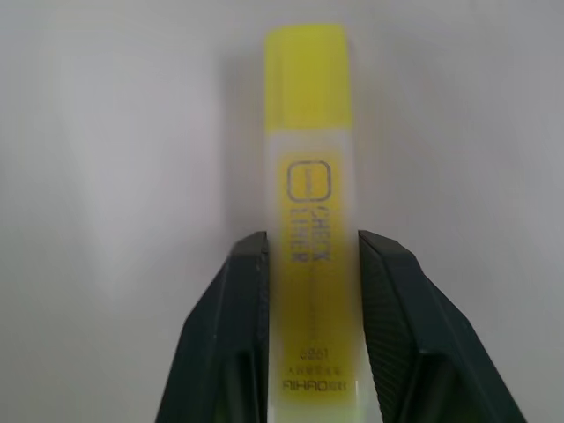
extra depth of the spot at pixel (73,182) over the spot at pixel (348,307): 2.8 cm
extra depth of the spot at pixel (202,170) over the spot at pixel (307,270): 2.6 cm
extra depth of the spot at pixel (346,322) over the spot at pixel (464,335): 2.3 cm
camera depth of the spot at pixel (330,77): 8.9 cm
